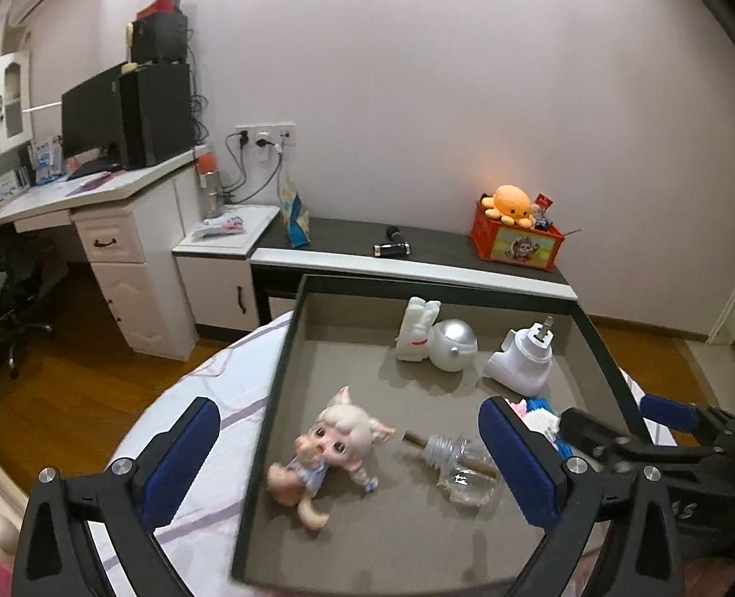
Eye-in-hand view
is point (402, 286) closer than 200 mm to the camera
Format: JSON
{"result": false}
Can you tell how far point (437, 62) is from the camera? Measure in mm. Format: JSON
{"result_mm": 858}
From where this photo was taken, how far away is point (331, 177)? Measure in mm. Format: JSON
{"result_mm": 1145}
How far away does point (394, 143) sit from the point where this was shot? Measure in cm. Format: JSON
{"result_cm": 105.9}
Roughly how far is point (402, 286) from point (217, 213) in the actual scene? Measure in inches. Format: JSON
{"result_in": 42.9}
